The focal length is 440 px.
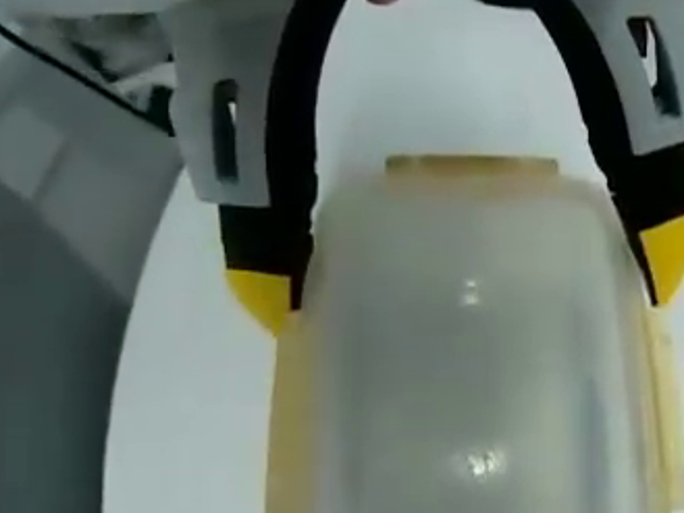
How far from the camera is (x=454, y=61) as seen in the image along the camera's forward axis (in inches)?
11.99

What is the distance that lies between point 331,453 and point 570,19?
15.1 cm

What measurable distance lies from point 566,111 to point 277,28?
0.235 meters

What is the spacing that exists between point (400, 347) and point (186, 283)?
14.3 cm

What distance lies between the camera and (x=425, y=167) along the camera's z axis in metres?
0.188

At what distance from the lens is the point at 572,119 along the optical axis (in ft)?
0.824

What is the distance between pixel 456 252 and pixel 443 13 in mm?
284

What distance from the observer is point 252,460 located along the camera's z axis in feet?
0.611

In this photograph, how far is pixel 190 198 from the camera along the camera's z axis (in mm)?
285

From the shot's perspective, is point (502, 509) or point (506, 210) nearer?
point (502, 509)

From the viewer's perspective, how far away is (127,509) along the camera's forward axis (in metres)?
0.189

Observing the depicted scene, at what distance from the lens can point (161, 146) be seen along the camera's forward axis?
0.311 m

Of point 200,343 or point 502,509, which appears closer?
point 502,509

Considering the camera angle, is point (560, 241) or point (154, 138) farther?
point (154, 138)

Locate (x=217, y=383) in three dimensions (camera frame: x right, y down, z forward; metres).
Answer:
(-0.065, 0.059, 0.211)

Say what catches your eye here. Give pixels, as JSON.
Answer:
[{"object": "clear plastic food container", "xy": [472, 441]}]

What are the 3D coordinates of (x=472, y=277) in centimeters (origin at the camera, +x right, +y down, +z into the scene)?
(5.2, 0.8, 17.1)

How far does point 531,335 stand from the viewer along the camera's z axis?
0.515 feet
